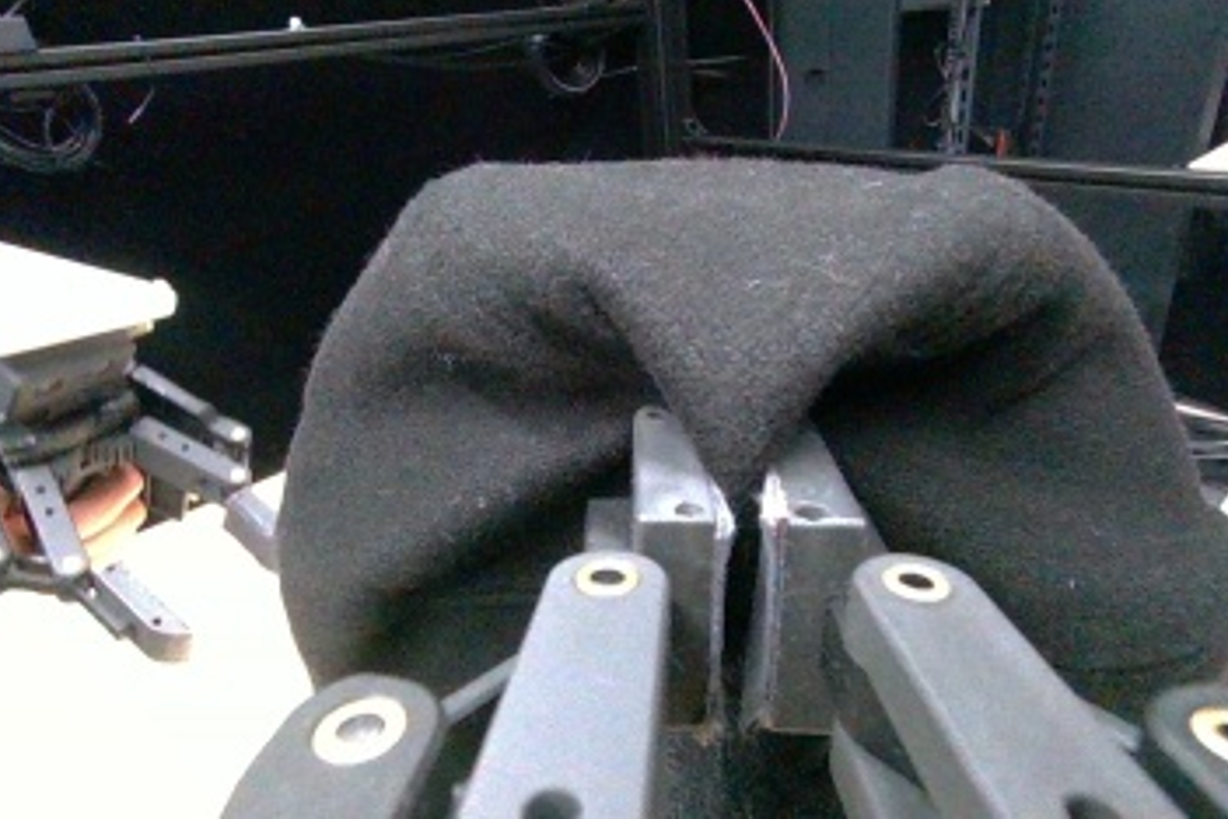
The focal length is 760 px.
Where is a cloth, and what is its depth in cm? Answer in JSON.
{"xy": [774, 365], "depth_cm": 8.5}
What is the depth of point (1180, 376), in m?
1.889
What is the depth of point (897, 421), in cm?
10.4
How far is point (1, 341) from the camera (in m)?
0.261
